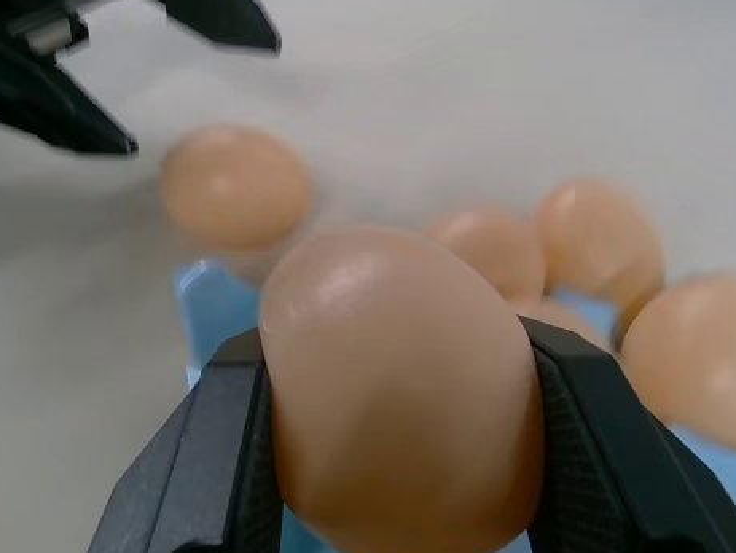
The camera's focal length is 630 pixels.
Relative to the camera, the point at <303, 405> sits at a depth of 0.072m.
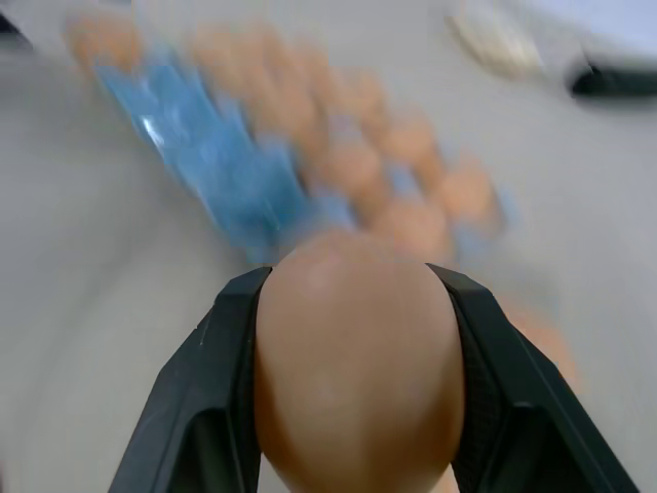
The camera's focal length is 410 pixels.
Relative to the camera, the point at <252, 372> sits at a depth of 0.065m.
